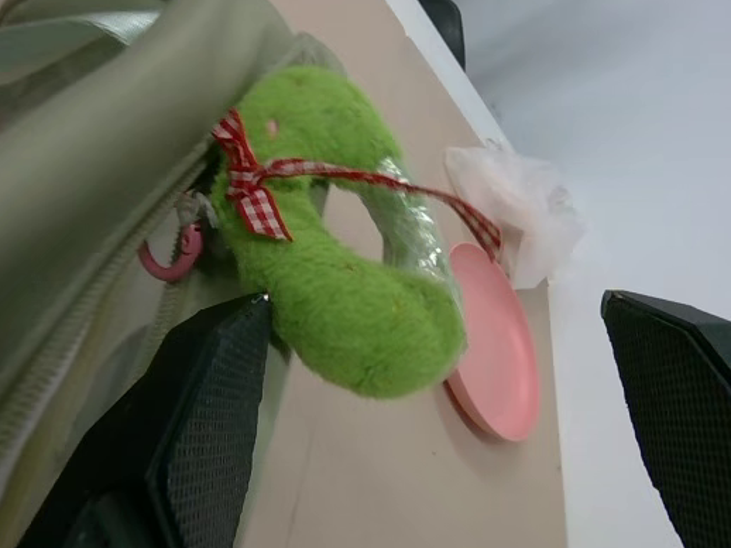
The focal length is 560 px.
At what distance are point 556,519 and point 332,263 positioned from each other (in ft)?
1.85

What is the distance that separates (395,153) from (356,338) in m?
0.05

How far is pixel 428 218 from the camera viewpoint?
13.1 cm

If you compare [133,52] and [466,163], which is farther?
[466,163]

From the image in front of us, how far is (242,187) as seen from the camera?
10.8 centimetres

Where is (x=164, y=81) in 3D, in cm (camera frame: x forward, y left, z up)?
(9.9, 3.6, 3.5)

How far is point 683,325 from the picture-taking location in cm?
7.6

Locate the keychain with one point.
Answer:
[343,267]

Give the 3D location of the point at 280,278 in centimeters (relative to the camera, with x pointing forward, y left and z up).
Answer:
(10.8, 1.6, -0.1)

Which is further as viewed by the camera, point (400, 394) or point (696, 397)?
point (400, 394)

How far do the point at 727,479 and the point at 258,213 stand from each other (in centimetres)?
8.6

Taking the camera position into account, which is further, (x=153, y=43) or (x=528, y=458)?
(x=528, y=458)

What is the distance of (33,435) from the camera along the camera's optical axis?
0.292 ft

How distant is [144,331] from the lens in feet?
0.35

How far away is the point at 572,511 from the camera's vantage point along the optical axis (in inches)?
21.48

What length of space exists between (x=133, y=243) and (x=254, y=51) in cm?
5.4

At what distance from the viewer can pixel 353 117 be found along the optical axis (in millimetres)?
127

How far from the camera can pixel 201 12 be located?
0.374ft
